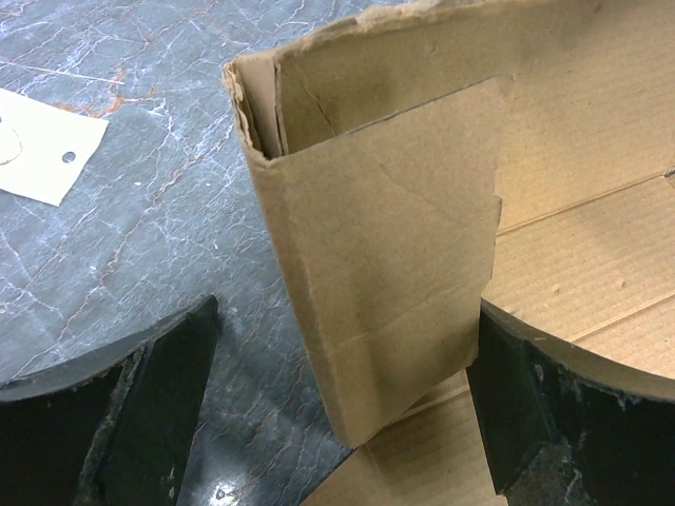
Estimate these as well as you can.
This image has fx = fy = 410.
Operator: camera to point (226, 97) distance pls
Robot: 0.193 meters
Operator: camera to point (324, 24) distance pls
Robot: 0.216 meters
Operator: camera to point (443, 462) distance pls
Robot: 0.137 meters
